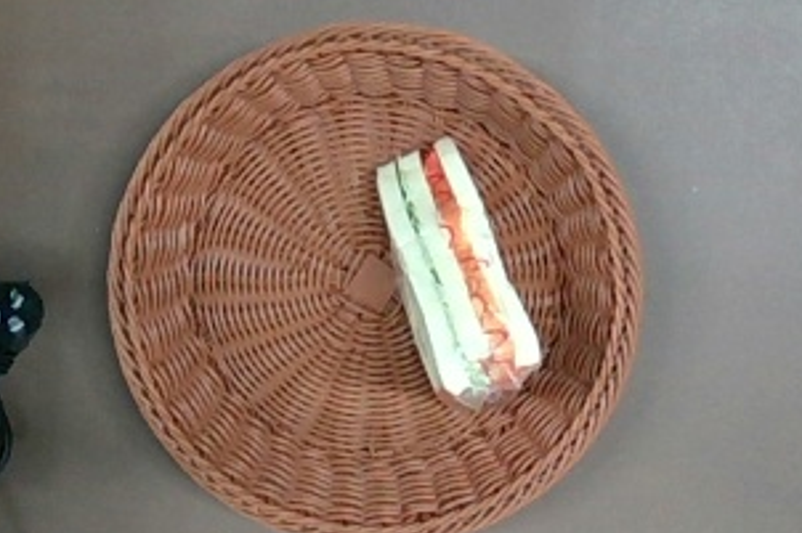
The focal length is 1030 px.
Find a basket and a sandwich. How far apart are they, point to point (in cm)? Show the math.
Basket: pixel (269, 364), depth: about 61.1 cm
Sandwich: pixel (471, 324), depth: about 49.7 cm
Gap across the image: about 11.1 cm
Depth gap = 61.1 - 49.7 = 11.4 cm
Total distance = sqrt(gap across the image^2 + depth gap^2) = sqrt(11.1^2 + 11.4^2) = 15.9 cm
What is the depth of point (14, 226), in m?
0.616
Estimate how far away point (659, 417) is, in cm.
62.0
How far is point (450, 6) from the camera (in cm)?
58.2
